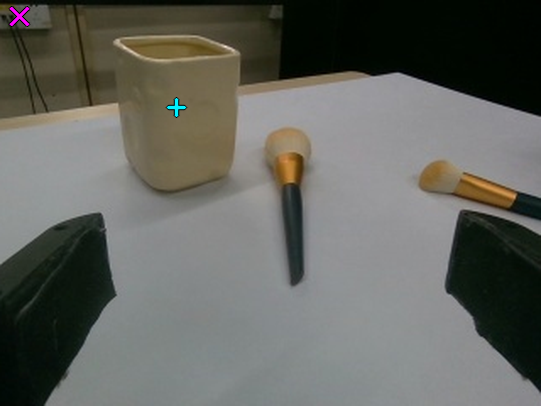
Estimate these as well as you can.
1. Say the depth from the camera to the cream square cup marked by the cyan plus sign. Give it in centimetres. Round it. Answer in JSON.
{"value_cm": 26}
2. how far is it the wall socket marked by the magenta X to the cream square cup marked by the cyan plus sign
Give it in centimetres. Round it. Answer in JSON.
{"value_cm": 127}
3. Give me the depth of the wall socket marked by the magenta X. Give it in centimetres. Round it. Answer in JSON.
{"value_cm": 113}
